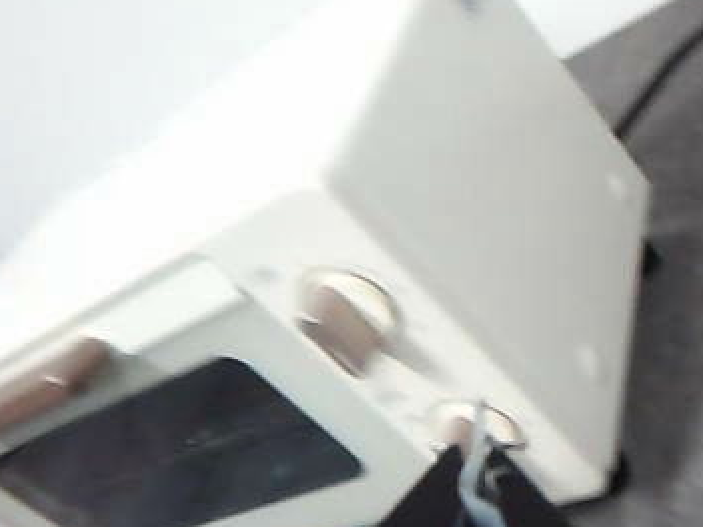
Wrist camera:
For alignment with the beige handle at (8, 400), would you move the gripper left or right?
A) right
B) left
B
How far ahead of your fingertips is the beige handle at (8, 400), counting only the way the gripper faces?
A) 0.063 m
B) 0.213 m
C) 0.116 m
B
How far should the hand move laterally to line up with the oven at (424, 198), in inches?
0.7 in to the left
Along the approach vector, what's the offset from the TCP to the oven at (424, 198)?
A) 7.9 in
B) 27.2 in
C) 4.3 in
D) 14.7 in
A
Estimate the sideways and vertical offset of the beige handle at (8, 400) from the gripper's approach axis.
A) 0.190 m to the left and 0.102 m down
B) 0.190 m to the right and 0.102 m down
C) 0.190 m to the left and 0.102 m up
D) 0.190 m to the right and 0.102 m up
A
